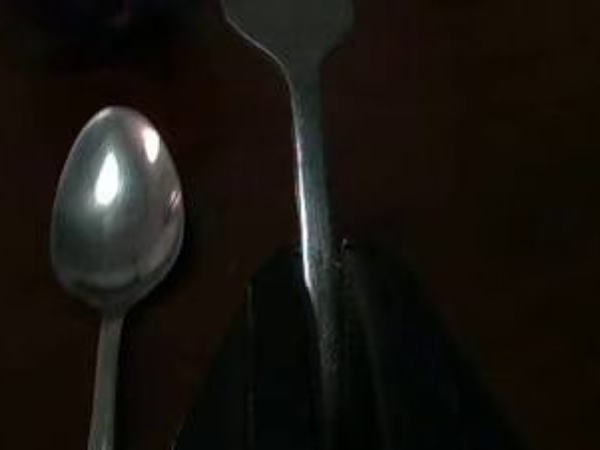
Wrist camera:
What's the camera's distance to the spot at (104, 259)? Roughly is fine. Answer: I'd say 0.22 meters.
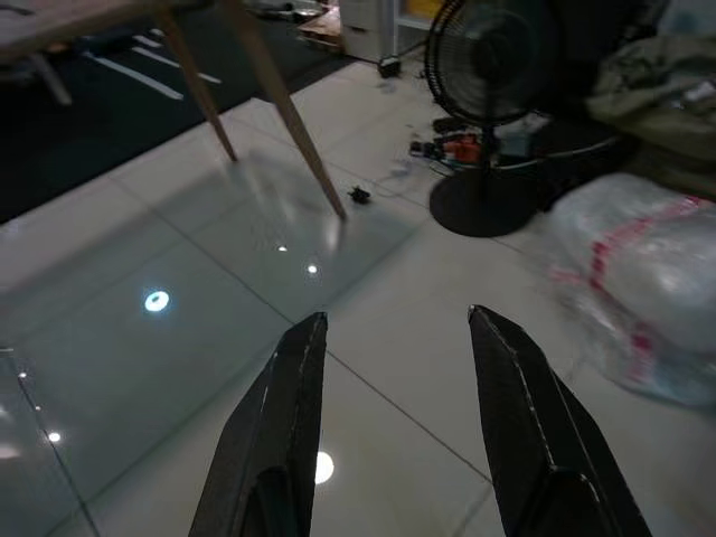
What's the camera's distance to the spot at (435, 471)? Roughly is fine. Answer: I'd say 0.83 meters.
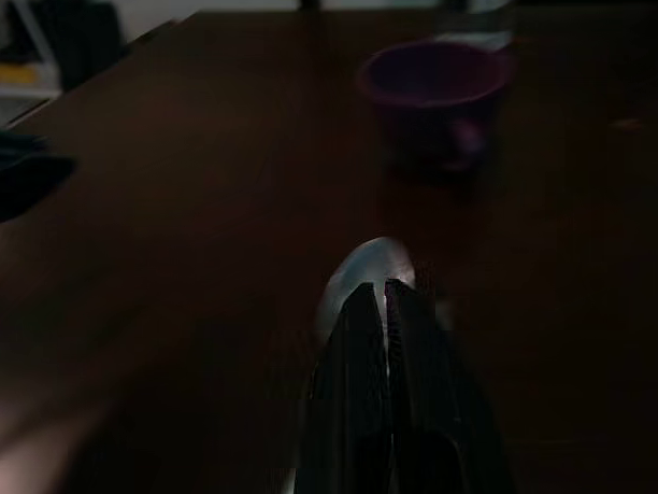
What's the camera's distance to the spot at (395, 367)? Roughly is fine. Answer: I'd say 0.08 meters.
